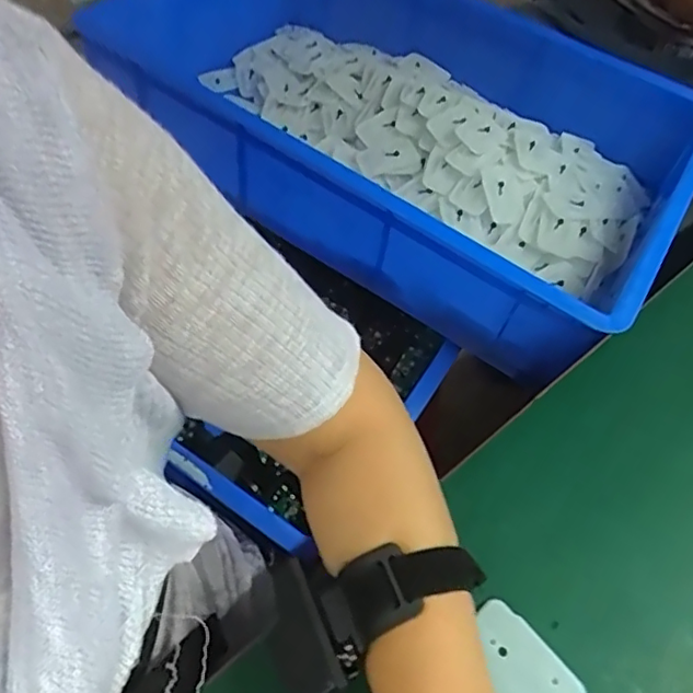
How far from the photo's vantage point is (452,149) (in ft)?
2.21

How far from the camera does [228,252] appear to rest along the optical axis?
0.26m

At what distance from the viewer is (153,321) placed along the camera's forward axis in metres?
0.24

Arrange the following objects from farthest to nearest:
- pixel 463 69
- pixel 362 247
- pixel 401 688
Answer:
pixel 463 69 → pixel 362 247 → pixel 401 688

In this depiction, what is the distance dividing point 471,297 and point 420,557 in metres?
0.33

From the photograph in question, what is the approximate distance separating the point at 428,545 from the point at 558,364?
31.6 cm

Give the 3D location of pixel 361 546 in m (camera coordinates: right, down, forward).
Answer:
(0.008, 0.098, 0.311)

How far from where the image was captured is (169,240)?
0.767ft

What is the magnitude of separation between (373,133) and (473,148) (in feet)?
0.39

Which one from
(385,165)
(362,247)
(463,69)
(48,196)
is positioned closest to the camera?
(48,196)

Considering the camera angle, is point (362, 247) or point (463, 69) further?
point (463, 69)

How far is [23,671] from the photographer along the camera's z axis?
0.633 feet

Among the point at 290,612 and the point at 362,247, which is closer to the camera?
the point at 290,612

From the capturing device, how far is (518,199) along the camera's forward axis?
2.159 feet

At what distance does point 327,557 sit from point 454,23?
66.6 centimetres

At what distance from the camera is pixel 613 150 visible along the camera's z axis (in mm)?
740

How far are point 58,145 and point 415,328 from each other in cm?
58.4

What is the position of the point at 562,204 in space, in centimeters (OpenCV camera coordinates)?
(23.1, -15.3, 65.7)

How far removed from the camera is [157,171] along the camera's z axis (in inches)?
9.12

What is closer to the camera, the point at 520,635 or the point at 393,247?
the point at 520,635

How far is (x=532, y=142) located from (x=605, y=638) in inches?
19.77

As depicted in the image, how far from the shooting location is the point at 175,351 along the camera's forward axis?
253 mm

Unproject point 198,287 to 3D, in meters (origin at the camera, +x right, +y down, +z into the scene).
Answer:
(-0.058, -0.024, 0.247)
